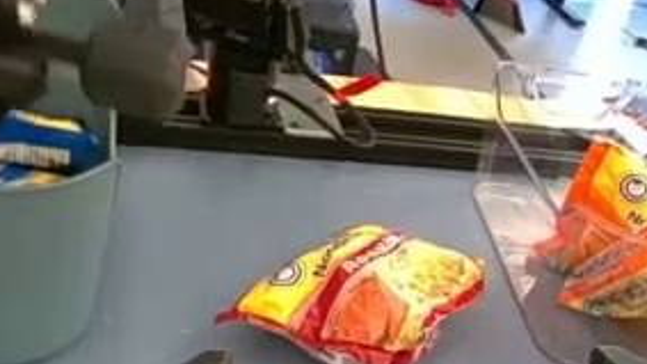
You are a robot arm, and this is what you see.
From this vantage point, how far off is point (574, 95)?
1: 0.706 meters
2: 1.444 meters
1
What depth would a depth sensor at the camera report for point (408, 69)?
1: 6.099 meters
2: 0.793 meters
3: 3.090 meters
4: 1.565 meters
3
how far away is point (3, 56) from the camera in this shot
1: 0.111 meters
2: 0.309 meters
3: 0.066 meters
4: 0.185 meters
2
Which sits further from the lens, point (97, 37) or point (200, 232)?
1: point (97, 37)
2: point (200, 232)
2
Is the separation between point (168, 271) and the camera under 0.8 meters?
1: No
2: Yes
2
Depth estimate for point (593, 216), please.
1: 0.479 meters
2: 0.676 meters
1
